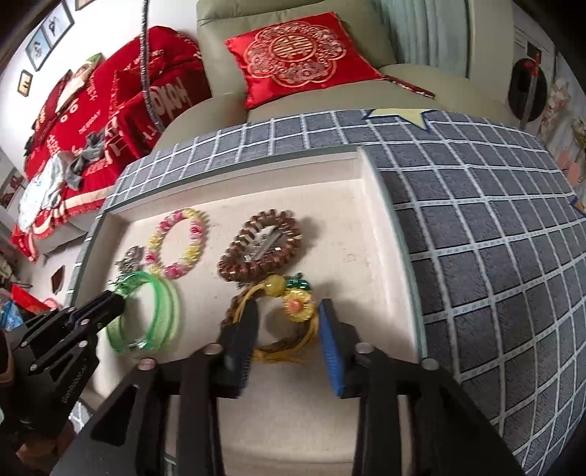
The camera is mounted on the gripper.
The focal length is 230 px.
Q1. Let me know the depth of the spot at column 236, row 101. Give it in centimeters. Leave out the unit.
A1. 58.9

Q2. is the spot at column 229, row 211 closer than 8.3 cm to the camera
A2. no

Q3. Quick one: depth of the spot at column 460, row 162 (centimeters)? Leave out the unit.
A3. 16.4

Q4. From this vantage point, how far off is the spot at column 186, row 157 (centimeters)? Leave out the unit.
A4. 27.3

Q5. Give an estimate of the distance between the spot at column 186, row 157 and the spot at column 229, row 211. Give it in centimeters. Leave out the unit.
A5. 15.6

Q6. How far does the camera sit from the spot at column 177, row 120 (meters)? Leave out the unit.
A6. 0.510

